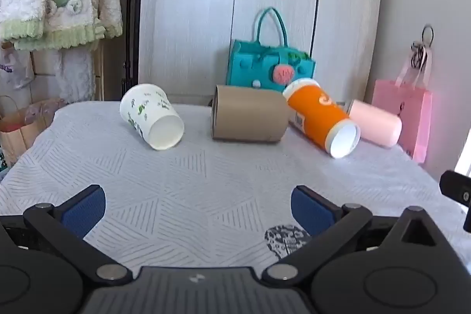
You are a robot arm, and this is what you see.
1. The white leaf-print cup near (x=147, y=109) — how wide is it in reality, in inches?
My estimate is 2.3 inches.
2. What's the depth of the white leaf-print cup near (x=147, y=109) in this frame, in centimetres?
Somewhere near 36.8 centimetres.
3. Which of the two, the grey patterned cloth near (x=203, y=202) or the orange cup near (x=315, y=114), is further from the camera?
The orange cup.
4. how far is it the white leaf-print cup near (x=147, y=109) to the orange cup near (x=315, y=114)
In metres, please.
Just about 0.247 metres.
